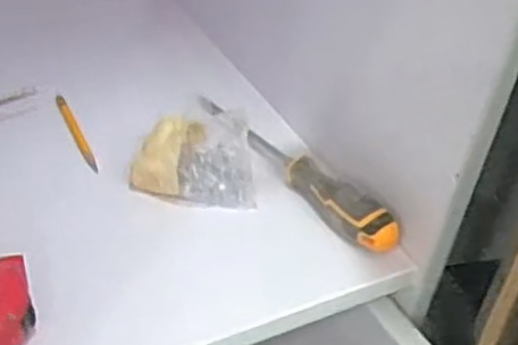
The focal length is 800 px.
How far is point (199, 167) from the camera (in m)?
0.635
